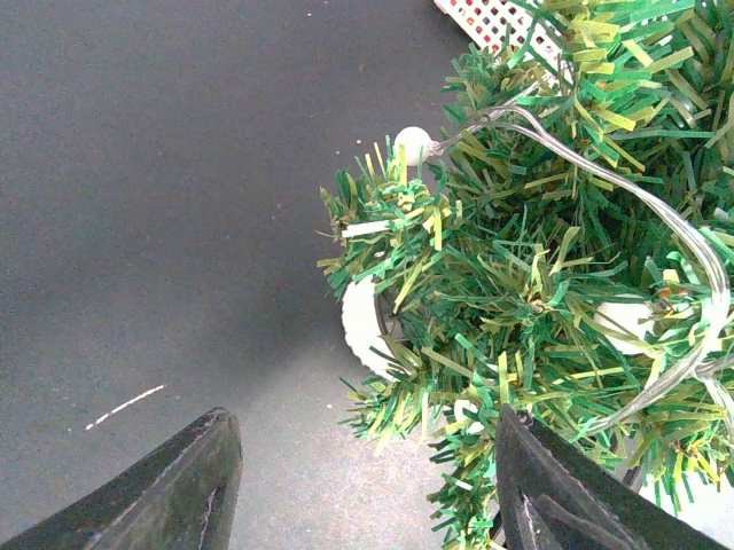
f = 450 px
### What's the camera depth reading for the surface at [33, 112]?
254 millimeters

### Which has more distance from the camera: the surface at [216, 123] or the surface at [25, 340]?
the surface at [216, 123]

### Which one's further back, the surface at [350, 372] or the surface at [531, 501]?
the surface at [350, 372]

### Please compute the straight-line distance between the surface at [286, 64] and the surface at [531, 501].
328 millimeters

### The surface at [216, 123] to the surface at [350, 372], how far?
186 millimeters

### From the camera, how far is the surface at [286, 64]?
326 millimeters

### depth of the surface at [366, 493]
280 millimeters

